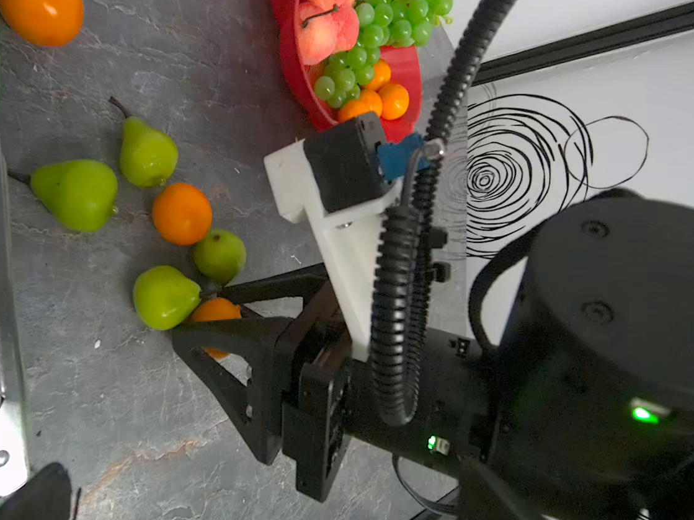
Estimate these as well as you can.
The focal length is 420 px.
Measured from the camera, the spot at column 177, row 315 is 20.2 cm away.
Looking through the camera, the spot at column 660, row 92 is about 79.5 cm away.
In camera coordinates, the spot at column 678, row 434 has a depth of 11.5 cm.
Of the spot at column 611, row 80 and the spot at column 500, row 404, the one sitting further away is the spot at column 611, row 80.
